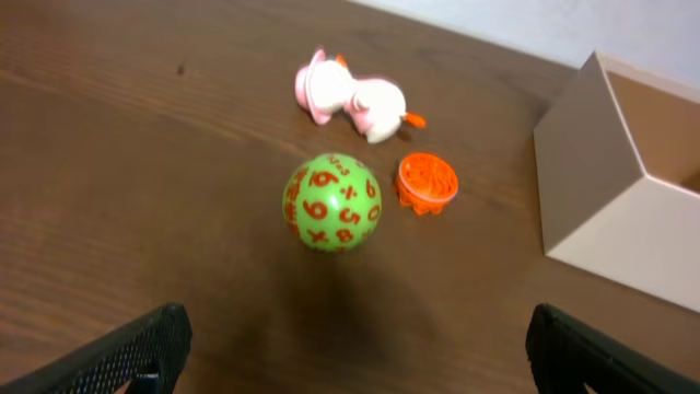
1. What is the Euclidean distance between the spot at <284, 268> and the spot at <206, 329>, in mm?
About 60 mm apart.
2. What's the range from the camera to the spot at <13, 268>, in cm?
About 20.5 cm from the camera.
